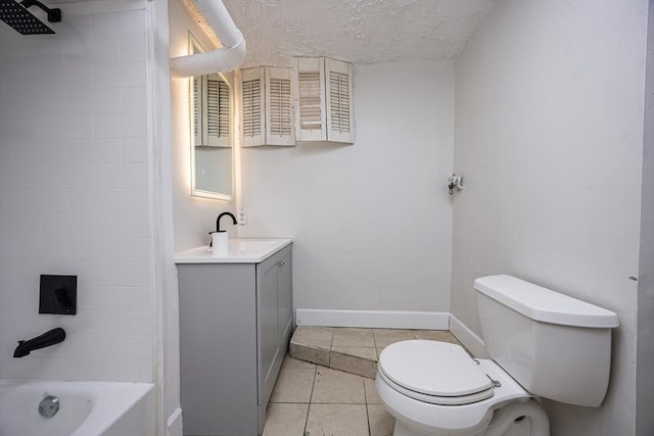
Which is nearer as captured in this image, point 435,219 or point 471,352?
point 471,352

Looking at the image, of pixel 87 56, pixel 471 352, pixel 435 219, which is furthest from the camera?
pixel 435 219

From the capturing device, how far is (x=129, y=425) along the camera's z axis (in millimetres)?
958

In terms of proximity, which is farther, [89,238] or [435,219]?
[435,219]

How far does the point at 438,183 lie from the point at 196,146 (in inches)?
68.9

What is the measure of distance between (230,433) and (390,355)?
86 cm

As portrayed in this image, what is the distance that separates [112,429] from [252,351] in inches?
20.2

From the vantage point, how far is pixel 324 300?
2.12 meters

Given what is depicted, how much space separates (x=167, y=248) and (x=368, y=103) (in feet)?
5.75

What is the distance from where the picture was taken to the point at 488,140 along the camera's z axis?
1523 mm

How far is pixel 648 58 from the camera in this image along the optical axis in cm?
72

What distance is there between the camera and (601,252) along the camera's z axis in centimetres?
85

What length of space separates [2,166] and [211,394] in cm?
136

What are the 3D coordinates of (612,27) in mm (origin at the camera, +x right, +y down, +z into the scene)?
(906, -606, 810)

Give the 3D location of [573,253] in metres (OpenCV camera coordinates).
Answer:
(0.92, 0.13, 0.95)

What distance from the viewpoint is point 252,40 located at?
5.71 feet

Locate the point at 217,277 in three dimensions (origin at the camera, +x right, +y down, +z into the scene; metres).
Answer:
(-0.51, 0.28, 1.19)

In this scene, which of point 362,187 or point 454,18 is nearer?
point 454,18

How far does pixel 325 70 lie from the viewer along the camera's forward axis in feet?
6.40

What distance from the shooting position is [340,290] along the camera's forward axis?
2.12m

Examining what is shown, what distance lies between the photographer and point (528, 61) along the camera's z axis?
1.19 metres

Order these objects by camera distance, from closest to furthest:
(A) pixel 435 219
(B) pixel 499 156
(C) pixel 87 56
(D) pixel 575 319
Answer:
(D) pixel 575 319
(C) pixel 87 56
(B) pixel 499 156
(A) pixel 435 219

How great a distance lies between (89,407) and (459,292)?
214cm
